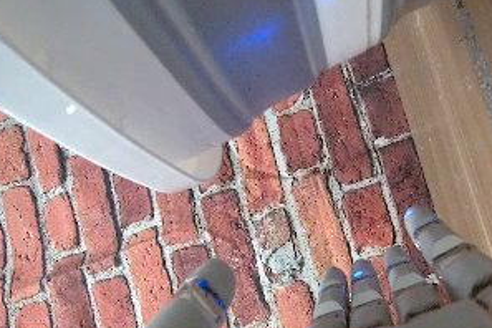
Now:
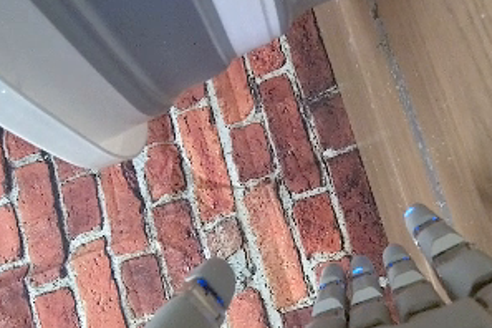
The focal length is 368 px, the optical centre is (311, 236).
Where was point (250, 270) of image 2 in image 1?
[299, 263]
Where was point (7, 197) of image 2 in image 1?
[62, 187]
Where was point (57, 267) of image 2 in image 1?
[111, 256]
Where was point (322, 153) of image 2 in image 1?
[373, 141]
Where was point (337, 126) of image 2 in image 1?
[389, 113]
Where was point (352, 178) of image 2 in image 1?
[405, 168]
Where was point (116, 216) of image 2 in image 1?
[166, 206]
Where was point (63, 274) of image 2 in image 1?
[118, 262]
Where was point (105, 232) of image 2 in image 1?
[155, 222]
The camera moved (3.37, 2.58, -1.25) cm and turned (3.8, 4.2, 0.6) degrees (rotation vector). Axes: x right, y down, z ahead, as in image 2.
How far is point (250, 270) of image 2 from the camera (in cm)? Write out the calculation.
Match in image 1: (299, 263)
Lens distortion: small
Corrected for the turn = (299, 263) rotated by (-3.8, -4.2, -0.6) degrees = (272, 288)
Disparity in x = 272 - 250 = 22 px
Pixels from centre = 272 - 311 = -39 px
Depth = (focal length * move right - pixels from centre * move ahead) / disparity = (368 * 3.37 - (-39) * (-1.25)) / 22 = (1240.16 - 48.75) / 22 = 1191.41 / 22 = 54.2 cm
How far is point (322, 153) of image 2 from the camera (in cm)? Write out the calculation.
Match in image 1: (373, 141)
Lens distortion: small, but non-square pixels can throw off triangulation
Depth ≈ 57.0 cm
